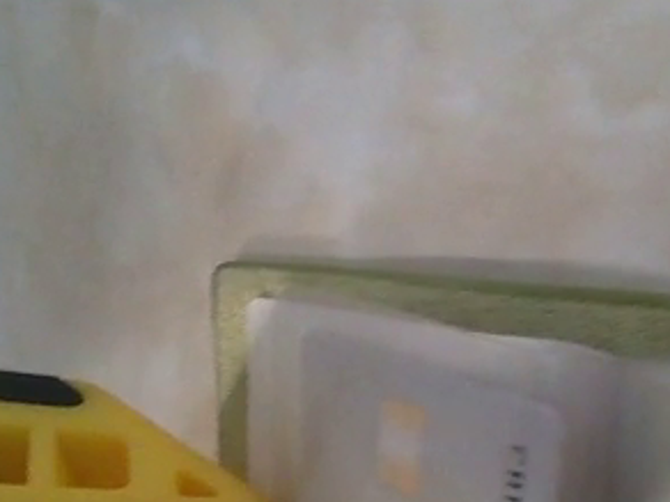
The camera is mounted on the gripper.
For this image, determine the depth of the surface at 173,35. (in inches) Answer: 6.2in.
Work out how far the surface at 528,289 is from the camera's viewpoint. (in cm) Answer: 10.5cm.
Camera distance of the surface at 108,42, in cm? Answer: 17.2cm.
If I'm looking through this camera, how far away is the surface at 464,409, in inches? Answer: 4.1in.
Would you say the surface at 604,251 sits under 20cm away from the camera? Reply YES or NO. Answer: YES.
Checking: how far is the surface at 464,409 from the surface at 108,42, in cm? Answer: 10.1cm.
